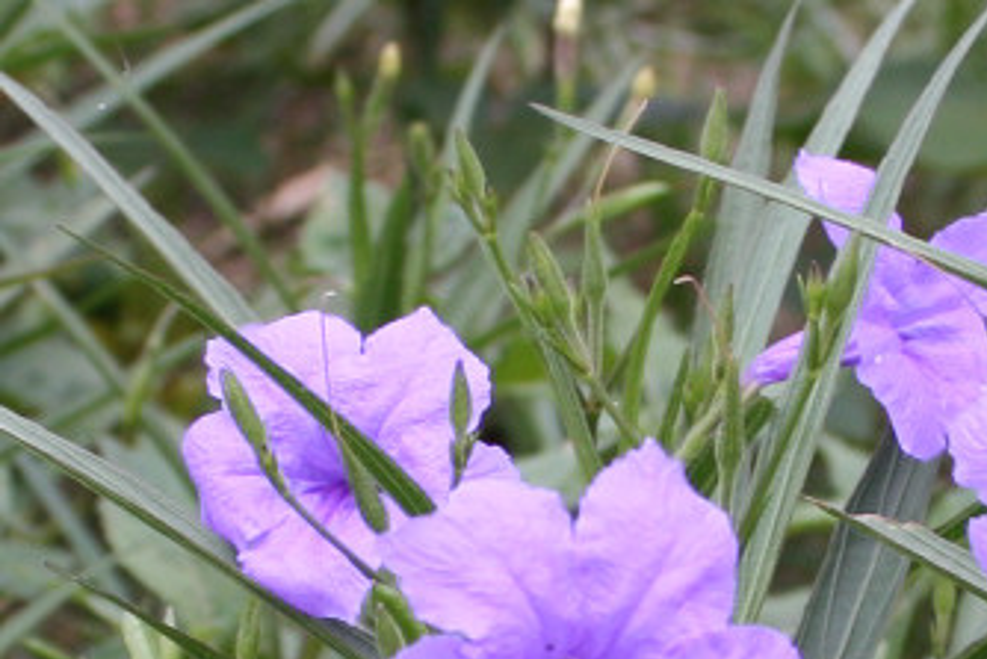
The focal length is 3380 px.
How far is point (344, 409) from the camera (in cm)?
38.5
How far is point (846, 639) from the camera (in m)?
0.416
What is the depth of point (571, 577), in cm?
34.6
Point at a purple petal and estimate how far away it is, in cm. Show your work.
Location: (651, 554)
Edges: (639, 447), (663, 642)
Span in the image = √((663 − 639)² + (642 − 447)²) = 196 px
Physical span ≈ 2.0 cm
Distance from the camera = focal length × physical span ÷ span in the image = 3380 × 2.0 ÷ 196 = 34.5 cm
